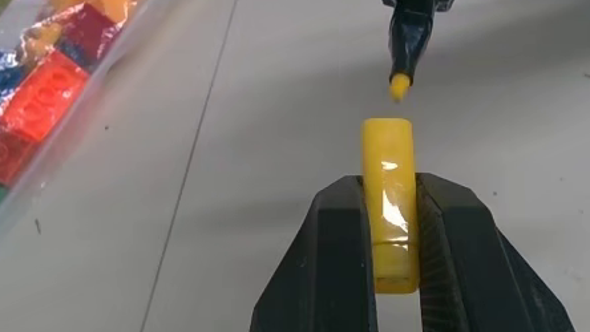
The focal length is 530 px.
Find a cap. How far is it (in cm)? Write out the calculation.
Location: (391, 190)
Endpoints: (386, 119), (394, 294)
Apparent size = √((394 - 386)² + (294 - 119)²) = 175 px
Physical size ≈ 3.2 cm
Distance from the camera = focal length × physical size / apparent size = 530 × 3.2 / 175 = 9.7 cm
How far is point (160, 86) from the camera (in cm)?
35.2
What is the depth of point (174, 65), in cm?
36.4
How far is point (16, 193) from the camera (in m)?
0.317
